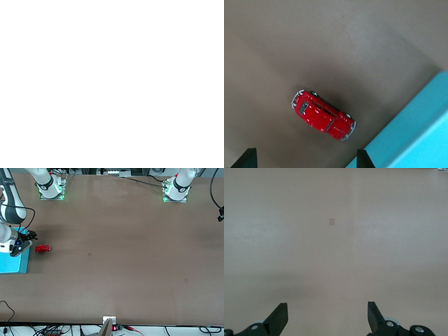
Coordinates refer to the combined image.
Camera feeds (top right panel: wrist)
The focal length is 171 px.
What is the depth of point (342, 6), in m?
0.260
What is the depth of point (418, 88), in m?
0.270
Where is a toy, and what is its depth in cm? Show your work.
Location: (323, 115)
Endpoints: (294, 97), (350, 134)
Apparent size = sqrt((350 - 294)^2 + (134 - 97)^2) = 67 px
Actual size ≈ 11.1 cm
Depth = focal length * actual size / apparent size = 171 * 11.1 / 67 = 28.3 cm
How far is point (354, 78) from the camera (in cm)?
28.3
